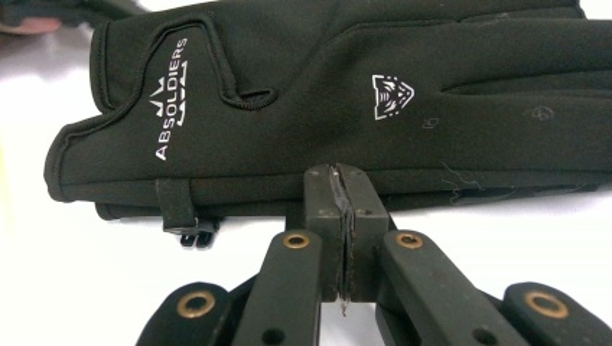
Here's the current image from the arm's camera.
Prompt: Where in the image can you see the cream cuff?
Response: This photo doesn't show any cream cuff.

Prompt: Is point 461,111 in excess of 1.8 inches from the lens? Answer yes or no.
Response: Yes.

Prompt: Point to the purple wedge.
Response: No purple wedge in view, so I can't say.

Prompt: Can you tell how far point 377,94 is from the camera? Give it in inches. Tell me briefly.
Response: The camera is separated from point 377,94 by 4.5 inches.

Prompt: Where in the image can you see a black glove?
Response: 325,92

